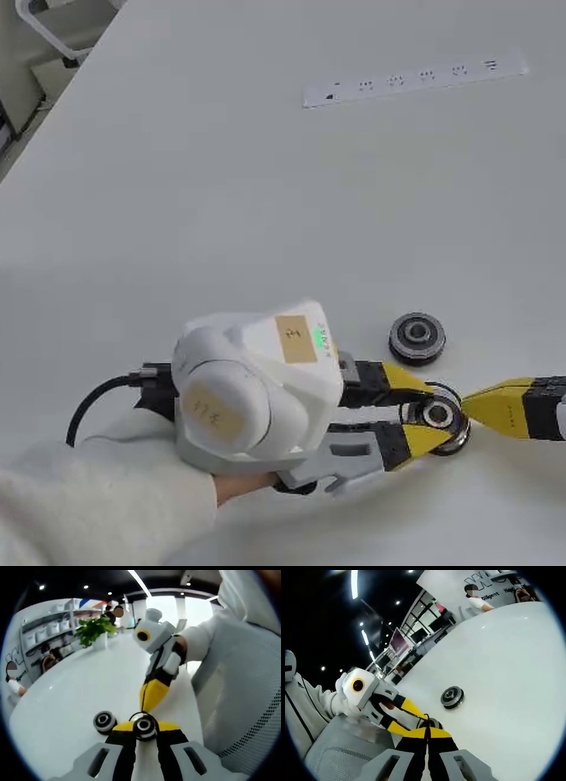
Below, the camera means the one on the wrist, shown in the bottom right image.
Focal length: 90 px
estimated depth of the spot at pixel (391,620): 292.2 centimetres
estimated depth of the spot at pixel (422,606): 257.0 centimetres
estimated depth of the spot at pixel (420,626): 347.3 centimetres
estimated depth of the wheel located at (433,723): 13.5 centimetres
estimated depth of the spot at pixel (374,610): 44.1 centimetres
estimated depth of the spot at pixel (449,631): 193.0 centimetres
